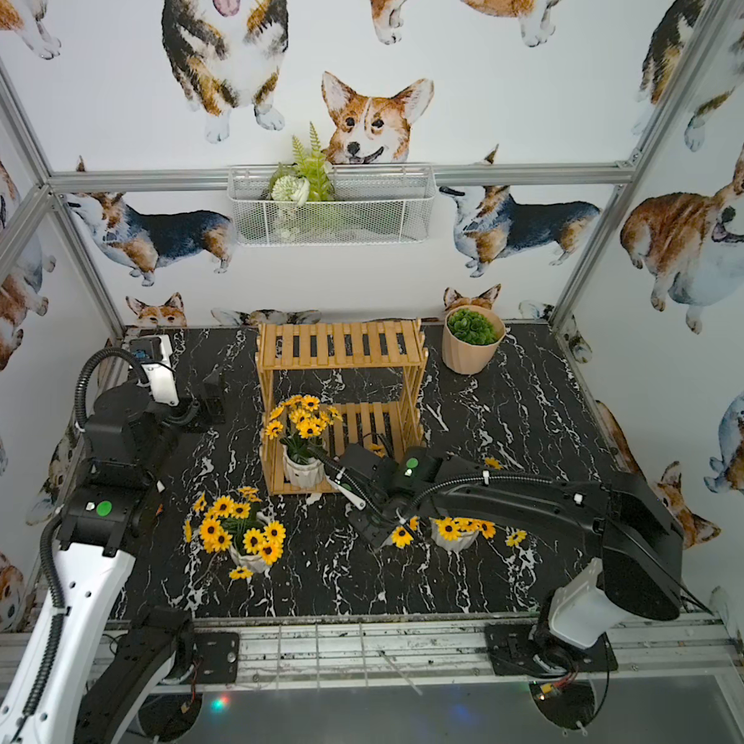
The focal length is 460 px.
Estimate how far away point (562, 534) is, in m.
0.480
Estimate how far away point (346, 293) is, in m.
1.216
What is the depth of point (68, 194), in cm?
97.3
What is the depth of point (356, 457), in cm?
64.3
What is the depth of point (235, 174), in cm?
93.8
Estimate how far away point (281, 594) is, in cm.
82.3
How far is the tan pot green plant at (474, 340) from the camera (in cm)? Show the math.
Opposite edges: (474, 305), (474, 374)
Real span ≈ 16.7 cm
Apparent span = 374 - 305 = 69 px
Depth = focal length * real span / apparent span = 460 * 16.7 / 69 = 111.3 cm
